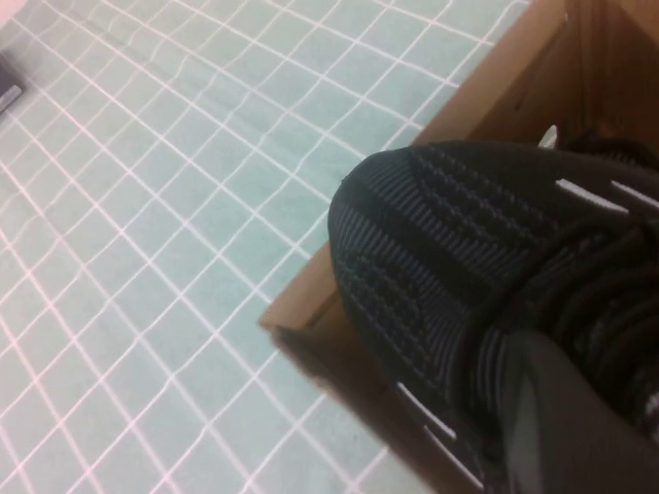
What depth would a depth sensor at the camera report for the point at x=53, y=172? 60.0cm
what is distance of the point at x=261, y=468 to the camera 37.4cm
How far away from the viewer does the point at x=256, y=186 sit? 48.3cm
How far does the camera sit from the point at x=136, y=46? 64.1cm
